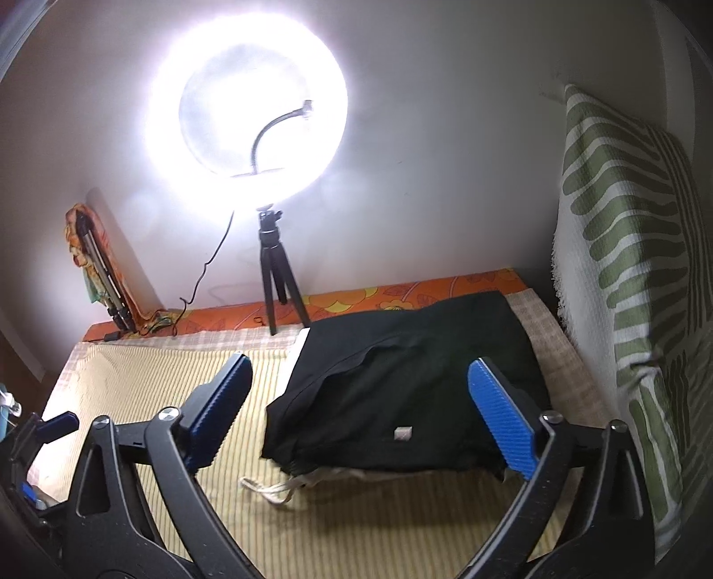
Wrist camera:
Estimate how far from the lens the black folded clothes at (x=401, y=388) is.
Its depth is about 0.249 m.

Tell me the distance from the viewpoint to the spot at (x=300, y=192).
Somewhere near 0.411 m.

